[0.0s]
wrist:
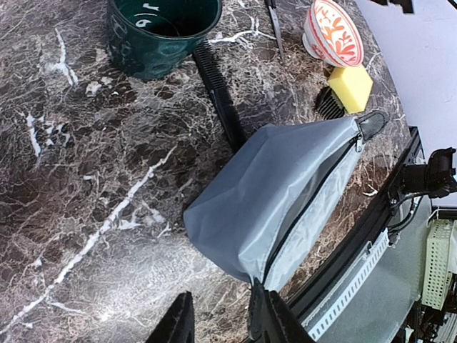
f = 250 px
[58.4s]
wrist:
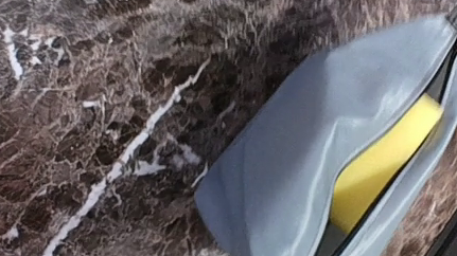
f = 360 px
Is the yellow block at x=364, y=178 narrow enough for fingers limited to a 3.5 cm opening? Yep.
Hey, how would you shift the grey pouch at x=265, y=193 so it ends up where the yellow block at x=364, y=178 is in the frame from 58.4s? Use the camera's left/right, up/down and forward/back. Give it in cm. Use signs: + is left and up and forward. (-4.7, +0.5, +1.5)
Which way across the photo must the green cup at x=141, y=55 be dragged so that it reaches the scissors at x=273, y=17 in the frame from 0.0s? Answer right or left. right
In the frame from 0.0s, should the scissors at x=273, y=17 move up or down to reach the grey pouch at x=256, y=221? down
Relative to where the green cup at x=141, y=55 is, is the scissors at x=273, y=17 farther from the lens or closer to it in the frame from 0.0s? farther
